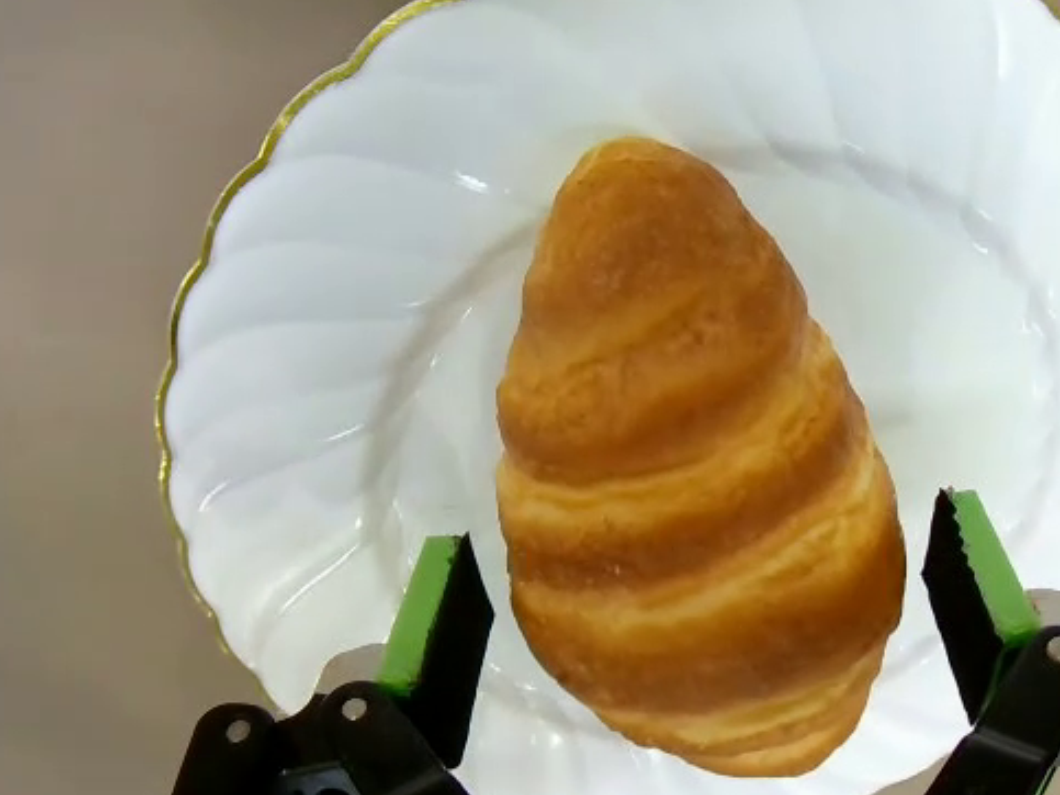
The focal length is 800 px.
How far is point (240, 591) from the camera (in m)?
0.14
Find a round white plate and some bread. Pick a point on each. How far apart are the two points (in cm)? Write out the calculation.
Round white plate: pixel (988, 170), depth ≈ 12.7 cm
Bread: pixel (692, 433), depth ≈ 10.9 cm
Difference in the image plane ≈ 6.7 cm
Depth difference = 12.7 - 10.9 = 1.8 cm
Straight-line distance = √(difference in the image plane² + depth difference²) = √(6.7² + 1.8²) = 6.9 cm
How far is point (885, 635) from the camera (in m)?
0.12
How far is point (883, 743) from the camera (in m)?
0.19
